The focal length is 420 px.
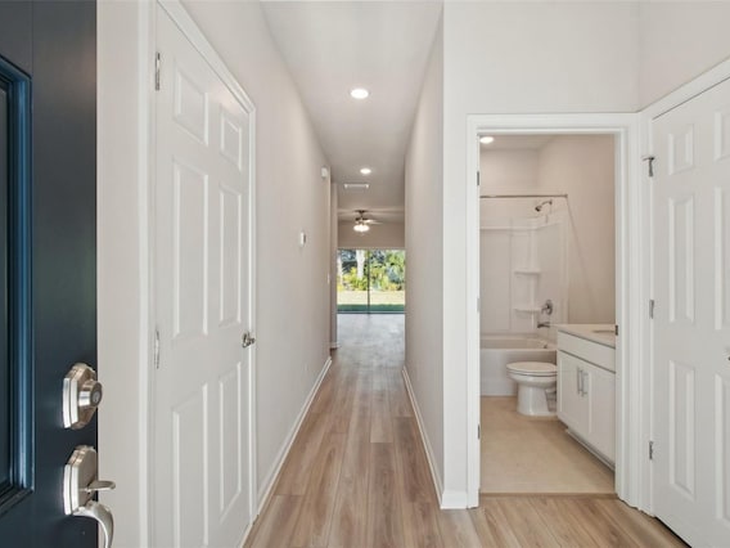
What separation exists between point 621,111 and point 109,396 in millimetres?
2679

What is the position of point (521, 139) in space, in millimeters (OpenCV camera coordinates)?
(1742, -1500, 4659)

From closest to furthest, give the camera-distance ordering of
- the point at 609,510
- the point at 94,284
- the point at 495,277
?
the point at 94,284 < the point at 609,510 < the point at 495,277

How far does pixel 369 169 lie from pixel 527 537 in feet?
16.1

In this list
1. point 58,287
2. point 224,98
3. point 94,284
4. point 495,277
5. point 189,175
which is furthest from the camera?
point 495,277

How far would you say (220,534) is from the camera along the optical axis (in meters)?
1.67

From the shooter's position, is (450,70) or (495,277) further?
(495,277)

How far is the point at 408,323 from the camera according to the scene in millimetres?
4996

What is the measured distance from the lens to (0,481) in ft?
1.54

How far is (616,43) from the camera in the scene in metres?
2.29

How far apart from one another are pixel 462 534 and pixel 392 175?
508cm

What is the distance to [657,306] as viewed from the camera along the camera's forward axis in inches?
85.0

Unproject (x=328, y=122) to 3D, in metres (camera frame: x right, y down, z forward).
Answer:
(-0.37, -1.52, 4.20)

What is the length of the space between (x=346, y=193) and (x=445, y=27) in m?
5.32

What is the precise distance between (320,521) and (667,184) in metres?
2.43

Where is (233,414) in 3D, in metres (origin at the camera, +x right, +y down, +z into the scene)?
(-0.59, 0.63, 1.85)

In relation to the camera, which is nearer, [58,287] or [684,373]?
[58,287]

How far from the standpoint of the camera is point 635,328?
7.41 feet

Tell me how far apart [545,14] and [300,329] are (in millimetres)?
2771

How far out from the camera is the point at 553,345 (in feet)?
15.1

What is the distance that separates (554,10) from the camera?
7.51ft

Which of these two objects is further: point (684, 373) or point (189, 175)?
point (684, 373)

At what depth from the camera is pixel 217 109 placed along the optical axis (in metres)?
1.66
